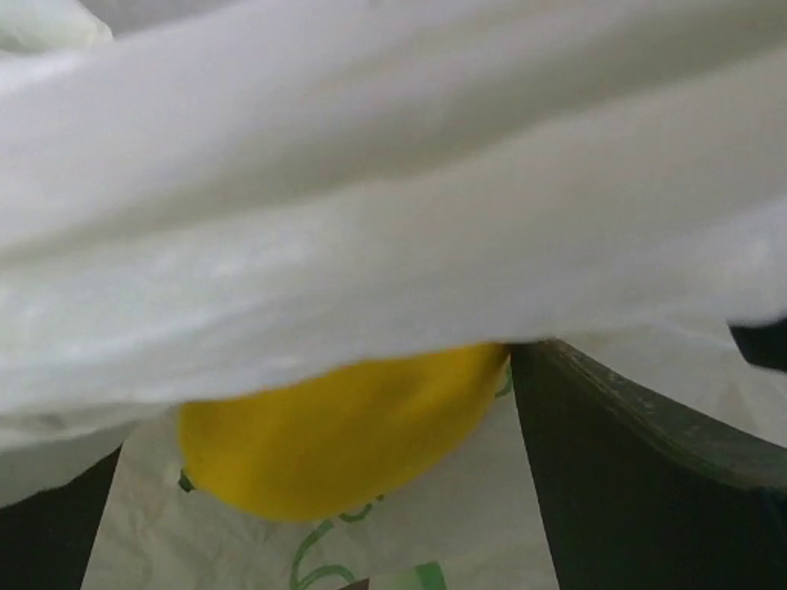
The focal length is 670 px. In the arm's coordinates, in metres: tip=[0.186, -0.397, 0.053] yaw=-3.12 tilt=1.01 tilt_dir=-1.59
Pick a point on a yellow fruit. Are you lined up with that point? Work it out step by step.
Yellow fruit: pixel (297, 450)
Spot straight below the gripper: (321, 337)
Error right in the image ≈ -0.005 m
Error up in the image ≈ -0.021 m
Image right, in the arm's axes = (cos(yaw), sin(yaw)) = (cos(-3.12), sin(-3.12)) = (-1.000, -0.022)
Image up, in the arm's axes = (-sin(yaw), cos(yaw)) = (0.022, -1.000)
Move = error right * image right + error up * image up = -0.005 * (-1.000, -0.022) + (-0.021) * (0.022, -1.000) = (0.005, 0.021) m
Target = tip + move = (0.186, -0.397) + (0.005, 0.021) = (0.191, -0.376) m
Distance to move = sqrt(0.005^2 + 0.021^2) = 0.022 m
Lined up (within 0.02 m)? 0.022 >= 0.02, so no
